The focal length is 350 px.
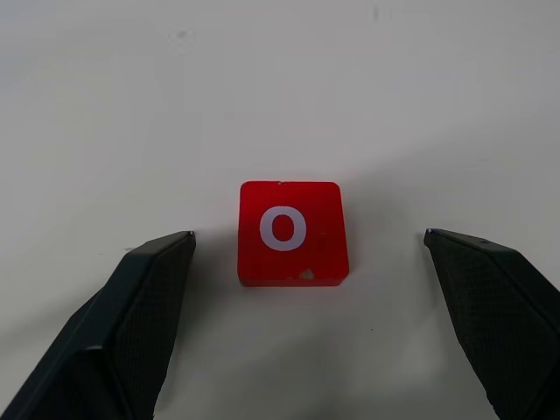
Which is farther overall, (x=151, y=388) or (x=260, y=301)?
(x=260, y=301)

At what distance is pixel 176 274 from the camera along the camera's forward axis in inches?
3.26

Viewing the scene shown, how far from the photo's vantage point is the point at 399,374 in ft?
0.304

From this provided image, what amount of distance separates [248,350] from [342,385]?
1.04 inches

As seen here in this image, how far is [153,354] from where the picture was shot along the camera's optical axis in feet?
0.231

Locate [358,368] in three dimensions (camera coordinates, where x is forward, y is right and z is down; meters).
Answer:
(0.093, 0.022, 0.043)

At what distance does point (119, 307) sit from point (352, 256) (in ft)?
0.225

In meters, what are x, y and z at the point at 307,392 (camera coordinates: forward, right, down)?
(0.089, 0.008, 0.047)

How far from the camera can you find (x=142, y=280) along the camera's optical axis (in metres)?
0.068

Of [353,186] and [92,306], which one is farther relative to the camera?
[353,186]

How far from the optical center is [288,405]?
0.087 metres

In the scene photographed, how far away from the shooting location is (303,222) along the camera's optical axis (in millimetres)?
97

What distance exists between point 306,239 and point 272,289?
19 millimetres

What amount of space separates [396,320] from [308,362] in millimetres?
28

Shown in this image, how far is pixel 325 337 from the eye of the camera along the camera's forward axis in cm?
9.6

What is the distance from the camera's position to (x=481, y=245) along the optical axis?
79 millimetres

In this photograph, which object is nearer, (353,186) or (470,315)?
(470,315)

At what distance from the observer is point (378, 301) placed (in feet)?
0.332

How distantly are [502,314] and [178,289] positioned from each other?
7.1cm

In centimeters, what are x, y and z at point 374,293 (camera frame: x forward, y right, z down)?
(10.2, 2.9, 2.5)

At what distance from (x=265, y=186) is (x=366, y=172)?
0.038 m
